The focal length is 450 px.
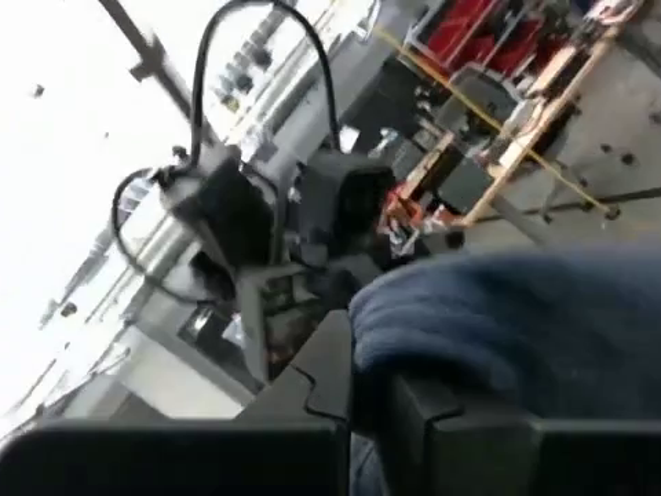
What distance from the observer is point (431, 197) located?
244.9 cm

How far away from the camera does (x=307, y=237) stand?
301 millimetres

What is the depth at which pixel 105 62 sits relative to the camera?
2.89 m

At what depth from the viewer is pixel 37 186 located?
3.06 metres

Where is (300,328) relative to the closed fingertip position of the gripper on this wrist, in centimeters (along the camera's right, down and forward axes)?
(-2.1, 2.3, 12.7)

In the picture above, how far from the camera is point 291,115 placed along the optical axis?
5.49m

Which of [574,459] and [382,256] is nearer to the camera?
[574,459]

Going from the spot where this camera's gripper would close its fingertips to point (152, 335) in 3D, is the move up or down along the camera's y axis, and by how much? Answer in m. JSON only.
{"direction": "down", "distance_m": 1.077}

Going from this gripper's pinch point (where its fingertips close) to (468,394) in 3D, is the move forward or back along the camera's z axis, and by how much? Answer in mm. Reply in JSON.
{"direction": "back", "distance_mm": 44}

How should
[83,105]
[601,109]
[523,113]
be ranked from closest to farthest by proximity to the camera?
[523,113] < [83,105] < [601,109]

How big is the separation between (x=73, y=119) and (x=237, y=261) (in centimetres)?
327.3

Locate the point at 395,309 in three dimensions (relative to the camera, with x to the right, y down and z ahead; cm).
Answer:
(1.2, 1.2, 8.7)

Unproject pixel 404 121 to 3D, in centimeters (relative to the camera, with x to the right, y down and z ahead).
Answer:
(84.2, -145.5, 520.7)

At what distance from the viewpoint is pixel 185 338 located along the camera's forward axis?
5.54 metres

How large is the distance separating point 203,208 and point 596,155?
3683 mm

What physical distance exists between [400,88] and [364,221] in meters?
5.36

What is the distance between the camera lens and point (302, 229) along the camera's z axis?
0.30m

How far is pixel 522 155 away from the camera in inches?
91.26

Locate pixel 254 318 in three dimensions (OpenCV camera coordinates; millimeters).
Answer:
(-40, 37, 228)

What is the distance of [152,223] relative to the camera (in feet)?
15.36

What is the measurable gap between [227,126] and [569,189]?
10.688 ft

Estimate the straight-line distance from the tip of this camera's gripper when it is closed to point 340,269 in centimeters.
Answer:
13.9

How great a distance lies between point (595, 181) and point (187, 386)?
481.0 cm

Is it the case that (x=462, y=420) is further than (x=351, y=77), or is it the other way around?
(x=351, y=77)

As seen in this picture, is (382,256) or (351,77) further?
(351,77)

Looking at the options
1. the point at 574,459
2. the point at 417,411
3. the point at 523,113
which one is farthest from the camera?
the point at 523,113

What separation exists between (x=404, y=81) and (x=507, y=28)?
1173mm
